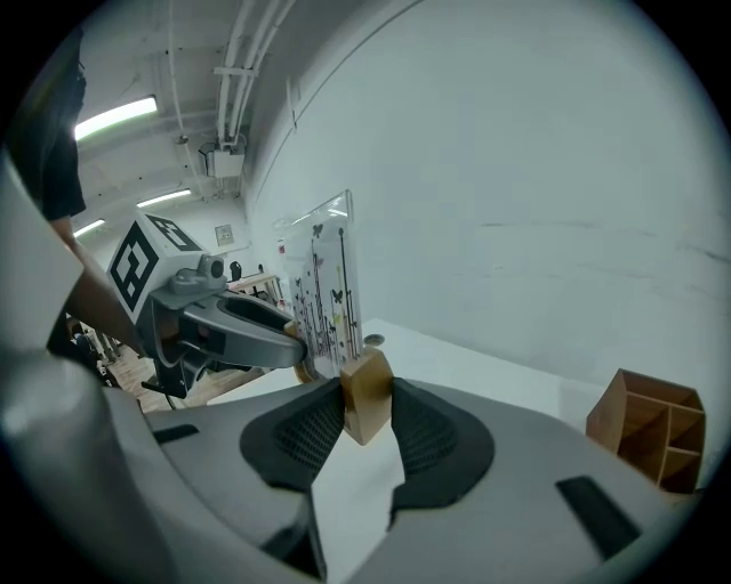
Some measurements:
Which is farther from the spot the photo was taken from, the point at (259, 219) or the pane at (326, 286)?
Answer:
point at (259, 219)
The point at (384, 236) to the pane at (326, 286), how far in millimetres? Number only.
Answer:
720
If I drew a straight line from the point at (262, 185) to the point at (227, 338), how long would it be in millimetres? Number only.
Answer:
2985
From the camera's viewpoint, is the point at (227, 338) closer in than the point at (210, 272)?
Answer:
yes
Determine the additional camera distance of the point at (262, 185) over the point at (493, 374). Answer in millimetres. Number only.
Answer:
1794
